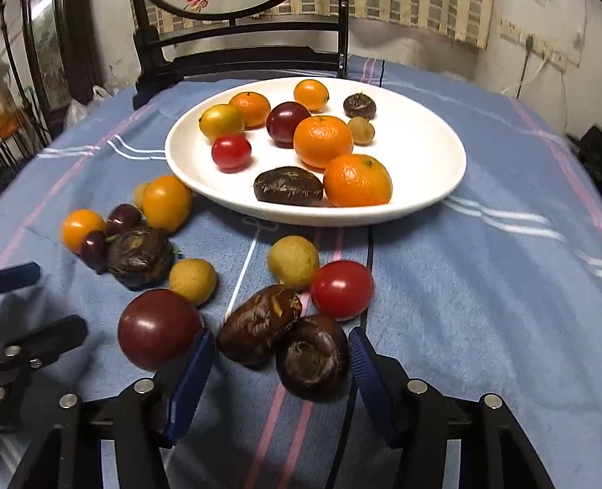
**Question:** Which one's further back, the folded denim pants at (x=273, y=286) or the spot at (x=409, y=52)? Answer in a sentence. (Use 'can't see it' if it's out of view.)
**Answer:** can't see it

**Question:** Give the pixel coordinates of a large plum. (Use 'can't see it' if it's out of view.)
**Answer:** (x=158, y=327)

**Question:** Give the pixel coordinates of a white dish. (Use 'can't see it' if it's out of view.)
**Answer:** (x=428, y=155)

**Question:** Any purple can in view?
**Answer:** No.

**Question:** Give a pixel on a red tomato, and its distance along the optical axis in inches. (Use 'can't see it' if it's out of view.)
**Answer:** (x=341, y=289), 4.8 inches

